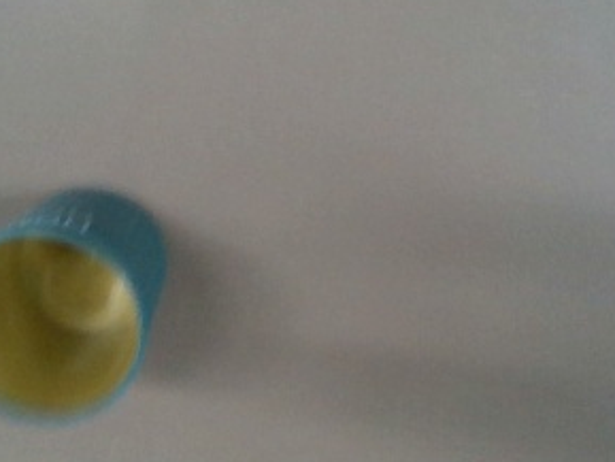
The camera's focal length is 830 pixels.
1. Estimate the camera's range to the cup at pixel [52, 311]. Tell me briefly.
From where the picture was taken, the cup at pixel [52, 311] is about 41.5 cm away.
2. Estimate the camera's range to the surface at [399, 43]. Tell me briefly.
From where the picture was taken, the surface at [399, 43] is about 39.1 cm away.
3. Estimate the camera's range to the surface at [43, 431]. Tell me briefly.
From where the picture was taken, the surface at [43, 431] is about 43.6 cm away.
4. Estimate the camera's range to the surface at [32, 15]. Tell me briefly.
From where the picture was taken, the surface at [32, 15] is about 38.1 cm away.
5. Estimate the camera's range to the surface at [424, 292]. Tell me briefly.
From where the picture was taken, the surface at [424, 292] is about 42.2 cm away.
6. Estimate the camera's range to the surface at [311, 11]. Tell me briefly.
From where the picture was taken, the surface at [311, 11] is about 38.5 cm away.
